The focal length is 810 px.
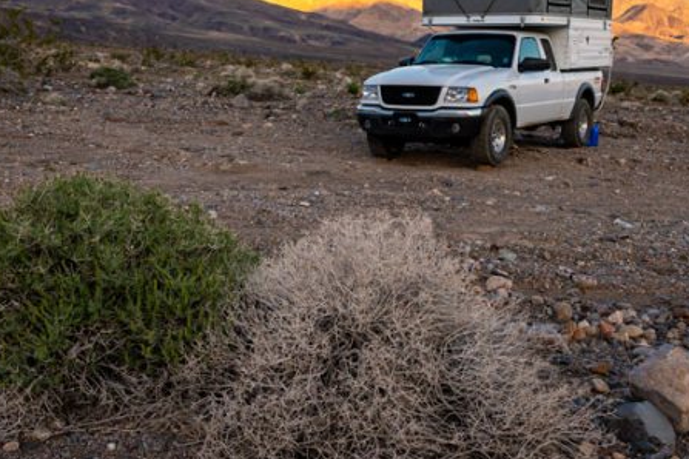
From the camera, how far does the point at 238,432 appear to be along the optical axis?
3.36 m

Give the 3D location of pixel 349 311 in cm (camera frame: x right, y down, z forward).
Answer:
(2, 33, 334)

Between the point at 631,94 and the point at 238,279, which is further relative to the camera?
the point at 631,94

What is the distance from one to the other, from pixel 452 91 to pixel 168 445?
7602 millimetres

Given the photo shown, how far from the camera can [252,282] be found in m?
3.78

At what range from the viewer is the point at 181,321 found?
365cm

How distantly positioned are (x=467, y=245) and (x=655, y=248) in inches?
61.1

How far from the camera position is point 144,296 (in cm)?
358

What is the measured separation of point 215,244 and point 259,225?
115 inches

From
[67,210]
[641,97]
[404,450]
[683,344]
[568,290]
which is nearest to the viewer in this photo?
[404,450]

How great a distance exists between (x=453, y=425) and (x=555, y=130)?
13.2m

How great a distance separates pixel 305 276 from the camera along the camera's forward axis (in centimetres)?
356

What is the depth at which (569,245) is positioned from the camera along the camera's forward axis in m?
6.51

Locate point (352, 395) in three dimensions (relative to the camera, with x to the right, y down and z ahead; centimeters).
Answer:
(3, 64, 318)

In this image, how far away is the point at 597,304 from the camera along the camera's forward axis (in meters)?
5.04

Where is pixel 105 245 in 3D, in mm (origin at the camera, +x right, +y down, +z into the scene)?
(-1037, 64, 3576)

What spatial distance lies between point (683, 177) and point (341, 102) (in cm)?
901

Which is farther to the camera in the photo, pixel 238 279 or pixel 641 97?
pixel 641 97

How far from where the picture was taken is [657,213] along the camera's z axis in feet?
26.3

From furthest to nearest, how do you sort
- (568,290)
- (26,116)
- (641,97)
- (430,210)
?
(641,97) > (26,116) > (430,210) > (568,290)

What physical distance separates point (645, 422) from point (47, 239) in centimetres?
270

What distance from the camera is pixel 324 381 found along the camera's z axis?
3.34m

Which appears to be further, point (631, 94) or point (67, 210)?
point (631, 94)
